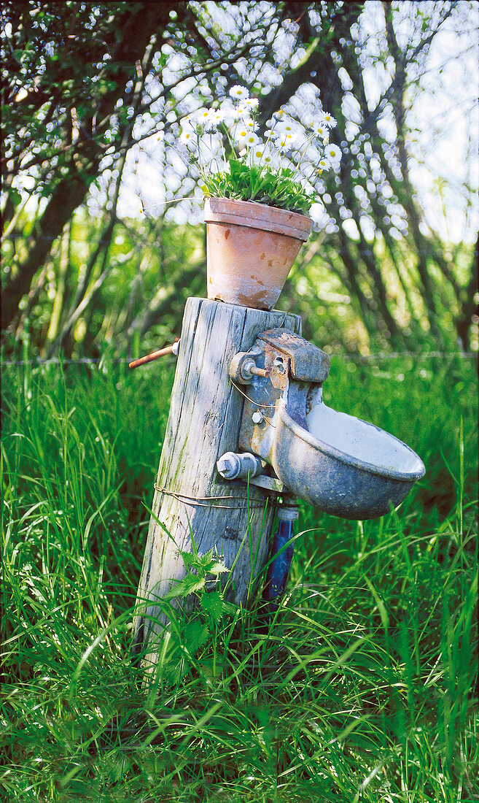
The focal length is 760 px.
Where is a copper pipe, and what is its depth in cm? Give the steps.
Location: (153, 355)
Edges: (128, 367), (178, 338)
Span in pixels = sqrt((178 - 128)^2 + (367 - 338)^2) = 58 px
Physical span: about 9.6 cm
Distance from the camera = focal length * physical span / span in pixels = 760 * 9.6 / 58 = 125.8 cm
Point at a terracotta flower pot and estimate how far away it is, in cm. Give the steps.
Location: (250, 250)
Edges: (235, 303), (264, 204)
Span in pixels = sqrt((264 - 235)^2 + (303 - 204)^2) = 103 px
Physical span: about 15.7 cm
Distance from the camera = focal length * physical span / span in pixels = 760 * 15.7 / 103 = 115.8 cm
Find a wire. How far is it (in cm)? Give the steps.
Location: (206, 500)
Edges: (154, 489), (273, 504)
Span in pixels = sqrt((273 - 154)^2 + (504 - 489)^2) = 120 px
Physical span: about 18.3 cm
Distance from the camera = focal length * physical span / span in pixels = 760 * 18.3 / 120 = 115.9 cm
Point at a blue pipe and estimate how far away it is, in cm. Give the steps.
Location: (282, 559)
Edges: (271, 609), (289, 506)
Span in pixels = sqrt((289 - 271)^2 + (609 - 506)^2) = 105 px
Physical span: about 16.7 cm
Distance from the camera = focal length * physical span / span in pixels = 760 * 16.7 / 105 = 120.9 cm
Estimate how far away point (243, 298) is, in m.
1.17
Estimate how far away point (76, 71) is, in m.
1.65
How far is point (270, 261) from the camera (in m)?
1.16
